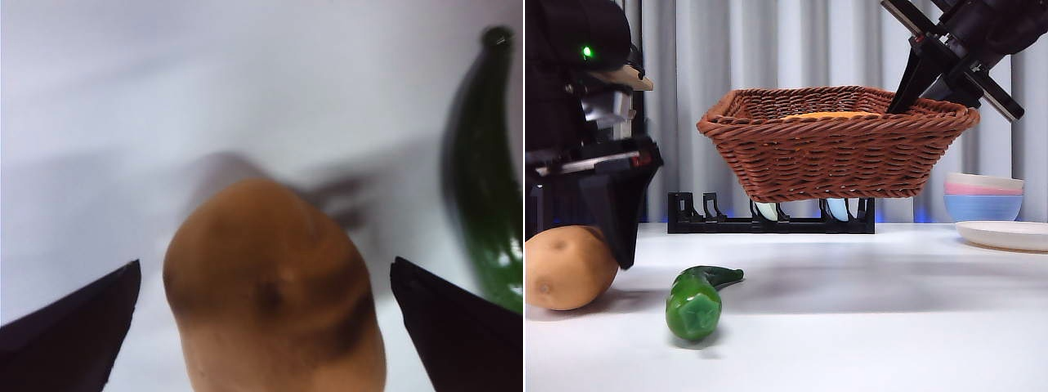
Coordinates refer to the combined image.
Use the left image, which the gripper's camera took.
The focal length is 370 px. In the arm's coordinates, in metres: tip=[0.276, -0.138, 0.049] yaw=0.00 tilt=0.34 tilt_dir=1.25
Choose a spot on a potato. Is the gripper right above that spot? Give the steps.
Potato: at (274, 286)
Where the gripper would land: (267, 271)
Error right in the picture ≈ -0.001 m
Error up in the picture ≈ 0.005 m, ignoring height (the point only appears below the landing spot because of the viewpoint)
Picture right, in the arm's axes = (cos(yaw), sin(yaw)) = (cos(0.00), sin(0.00)) = (1.000, 0.000)
Picture up, in the arm's axes = (-sin(yaw), cos(yaw)) = (0.000, 1.000)
Move = error right × picture right + error up × picture up = -0.001 × (1.000, 0.000) + 0.005 × (0.000, 1.000) = (-0.001, 0.005) m
Target = tip + move = (0.276, -0.138) + (-0.001, 0.005) = (0.275, -0.133) m
Distance to move = √((-0.001)² + 0.005²) = 0.005 m
Lined up (within 0.02 m)? 0.005 < 0.02, so yes
